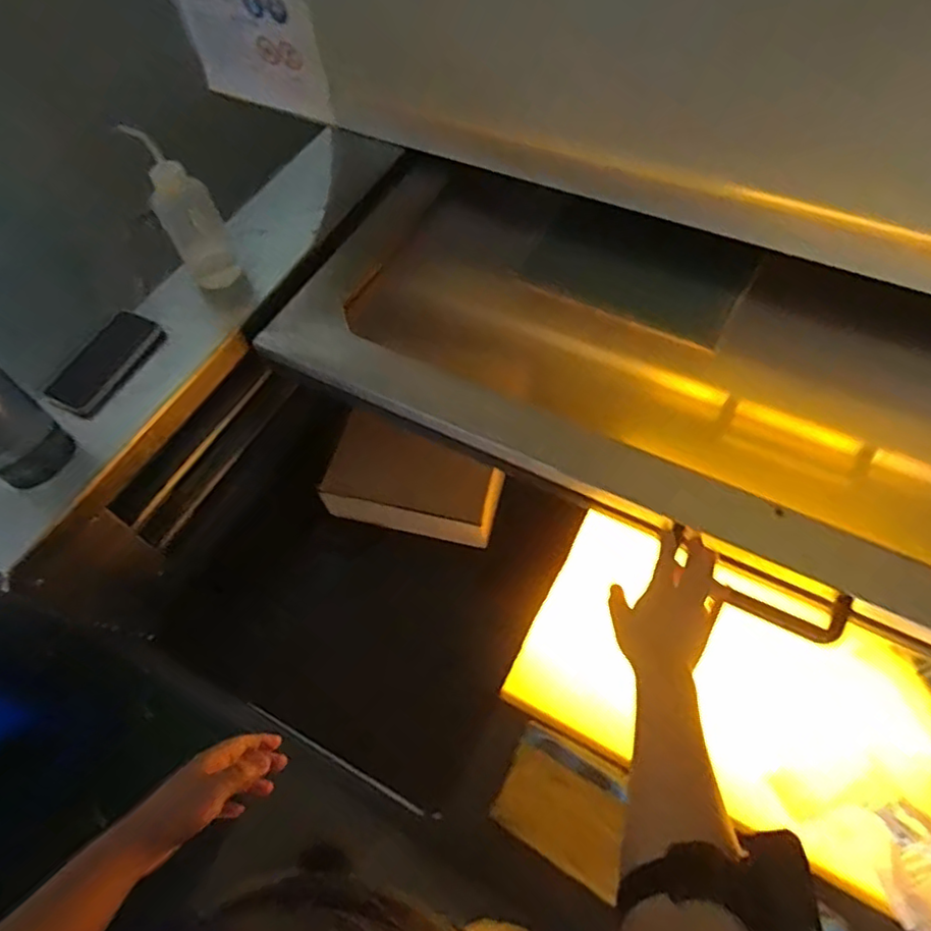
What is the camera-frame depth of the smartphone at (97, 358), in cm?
81.6
